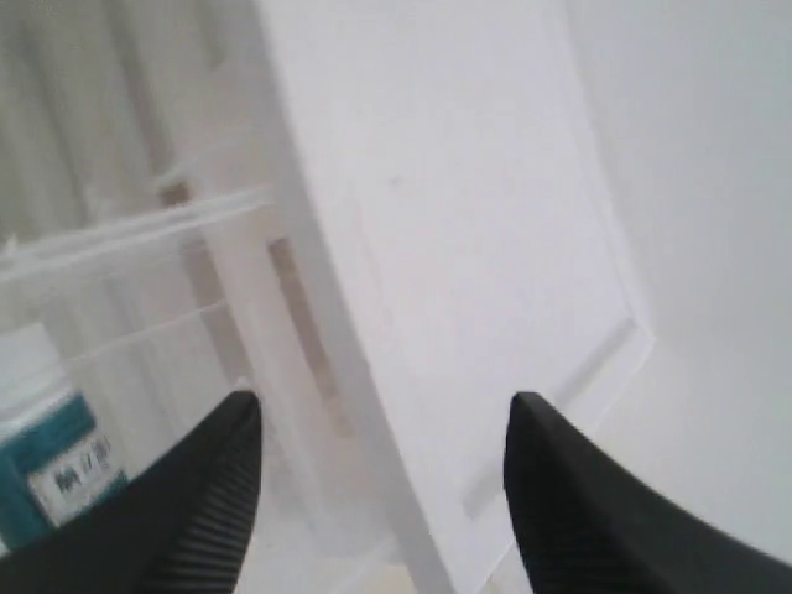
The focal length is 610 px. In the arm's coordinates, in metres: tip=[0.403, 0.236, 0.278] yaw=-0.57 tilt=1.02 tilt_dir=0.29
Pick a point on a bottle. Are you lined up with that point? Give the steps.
Bottle: at (48, 460)
Going straight down, the gripper lands at: (116, 451)
Error right in the image ≈ -0.022 m
Error up in the image ≈ -0.003 m
Image right, in the arm's axes = (cos(yaw), sin(yaw)) = (cos(-0.57), sin(-0.57)) = (0.842, -0.540)
Image up, in the arm's axes = (-sin(yaw), cos(yaw)) = (0.540, 0.842)
Move = error right * image right + error up * image up = -0.022 * (0.842, -0.540) + (-0.003) * (0.540, 0.842) = (-0.020, 0.009) m
Target = tip + move = (0.403, 0.236) + (-0.020, 0.009) = (0.383, 0.245) m
Distance to move = sqrt((-0.020)^2 + 0.009^2) = 0.022 m
Lined up (within 0.02 m)? 0.022 >= 0.02, so no
